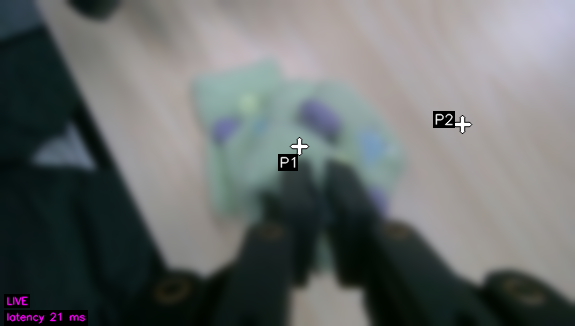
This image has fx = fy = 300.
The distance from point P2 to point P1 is 15.3 cm.
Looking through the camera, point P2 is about 20.3 cm away.
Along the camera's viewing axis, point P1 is 10.8 cm out.
